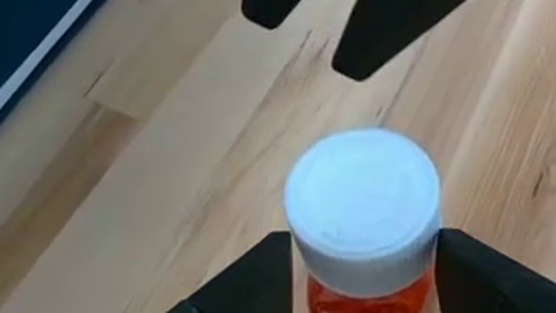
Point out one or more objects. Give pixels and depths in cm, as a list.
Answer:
- white cap (364, 195): 10.4 cm

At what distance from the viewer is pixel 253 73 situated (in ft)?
0.870

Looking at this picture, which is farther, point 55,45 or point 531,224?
point 55,45

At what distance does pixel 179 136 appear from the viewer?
252 millimetres

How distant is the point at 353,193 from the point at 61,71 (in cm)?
22.6

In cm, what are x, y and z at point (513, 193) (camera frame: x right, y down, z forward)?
(9.1, 1.4, 20.9)

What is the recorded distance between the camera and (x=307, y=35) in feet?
0.896

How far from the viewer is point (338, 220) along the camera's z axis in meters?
0.102

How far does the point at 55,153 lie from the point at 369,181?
0.193 m

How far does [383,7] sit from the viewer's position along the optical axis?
11.1 centimetres

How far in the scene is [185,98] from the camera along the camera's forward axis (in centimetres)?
26.4

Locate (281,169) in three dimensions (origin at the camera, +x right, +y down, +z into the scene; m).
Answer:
(0.002, 0.005, 0.233)

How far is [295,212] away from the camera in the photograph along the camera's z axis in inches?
4.12

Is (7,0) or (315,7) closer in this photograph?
(7,0)

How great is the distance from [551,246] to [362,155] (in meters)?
0.125

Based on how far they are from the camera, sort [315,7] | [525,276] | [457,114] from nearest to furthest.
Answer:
[525,276], [457,114], [315,7]

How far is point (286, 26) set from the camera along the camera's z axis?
0.916ft
